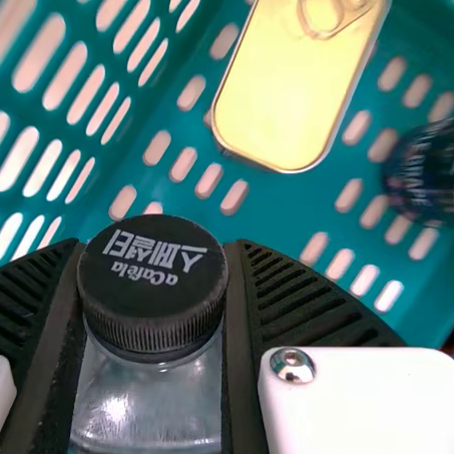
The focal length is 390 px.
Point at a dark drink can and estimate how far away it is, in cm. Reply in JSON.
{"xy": [444, 170], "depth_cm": 16.9}
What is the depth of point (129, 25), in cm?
15.3
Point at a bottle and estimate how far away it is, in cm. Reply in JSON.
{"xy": [152, 272], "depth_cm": 10.2}
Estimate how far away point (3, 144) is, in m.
0.126
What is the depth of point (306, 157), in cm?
17.8
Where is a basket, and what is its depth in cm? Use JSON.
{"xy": [37, 115], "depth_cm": 13.3}
